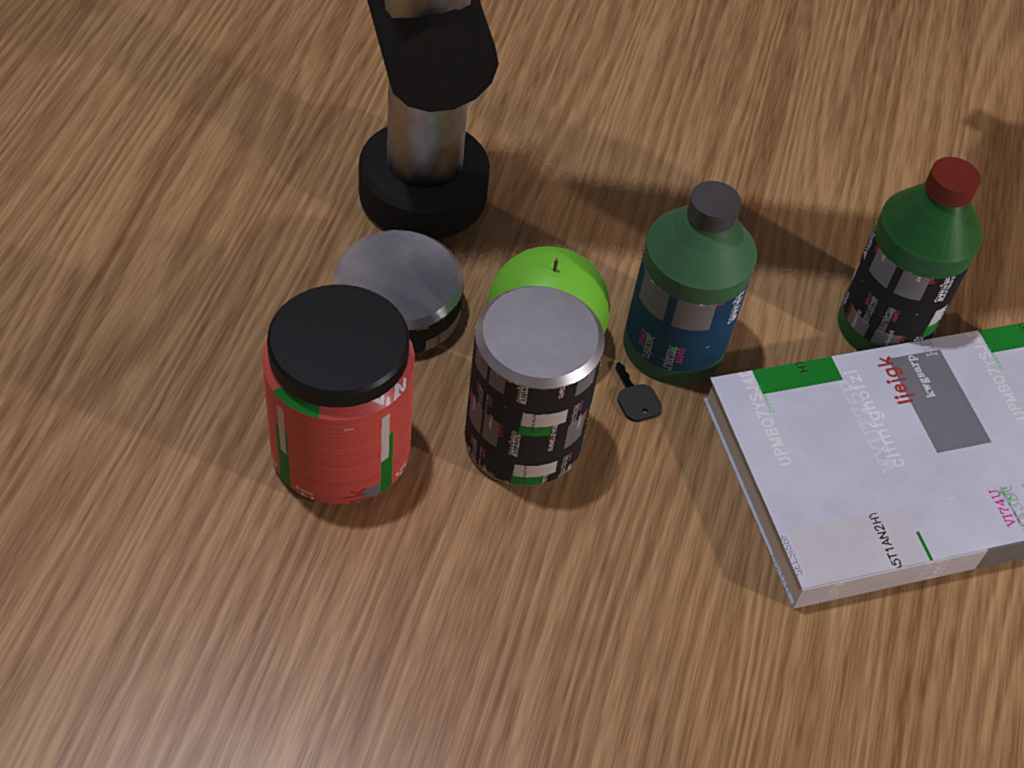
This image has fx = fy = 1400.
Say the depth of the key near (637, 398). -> 90.4 centimeters.
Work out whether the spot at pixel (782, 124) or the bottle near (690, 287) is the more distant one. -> The spot at pixel (782, 124).
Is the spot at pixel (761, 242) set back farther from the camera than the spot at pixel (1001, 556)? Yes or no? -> Yes.
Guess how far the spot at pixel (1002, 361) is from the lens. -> 92.3 centimeters.
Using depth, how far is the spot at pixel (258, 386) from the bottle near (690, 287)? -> 27.8 centimeters.
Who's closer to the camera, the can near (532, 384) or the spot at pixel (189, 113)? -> The can near (532, 384).
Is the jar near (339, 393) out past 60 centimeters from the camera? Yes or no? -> Yes.
